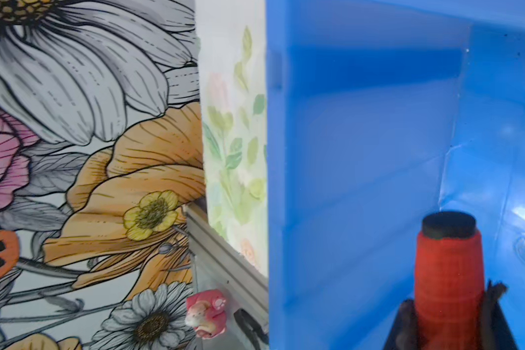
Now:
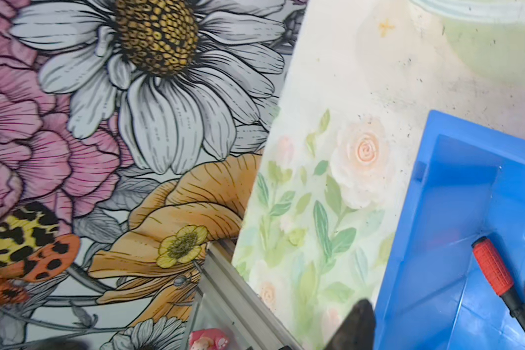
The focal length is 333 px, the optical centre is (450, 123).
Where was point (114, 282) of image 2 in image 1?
[84, 265]
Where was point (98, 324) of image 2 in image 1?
[86, 306]
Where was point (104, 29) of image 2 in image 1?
out of view
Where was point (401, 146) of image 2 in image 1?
hidden
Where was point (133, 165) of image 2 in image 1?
[41, 141]
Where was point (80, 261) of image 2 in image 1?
[28, 254]
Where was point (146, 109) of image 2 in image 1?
[22, 71]
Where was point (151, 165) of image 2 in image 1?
[66, 137]
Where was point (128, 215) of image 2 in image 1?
[64, 197]
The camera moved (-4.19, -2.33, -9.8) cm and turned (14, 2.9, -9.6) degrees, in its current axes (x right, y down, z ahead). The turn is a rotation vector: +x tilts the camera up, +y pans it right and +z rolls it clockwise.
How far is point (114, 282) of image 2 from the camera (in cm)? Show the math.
Same point in image 1: (84, 265)
Lens distortion: small, but non-square pixels can throw off triangulation
Depth by eye ≈ 41.9 cm
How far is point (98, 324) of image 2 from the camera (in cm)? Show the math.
Same point in image 1: (86, 306)
Lens distortion: small, but non-square pixels can throw off triangulation
Depth by eye ≈ 41.8 cm
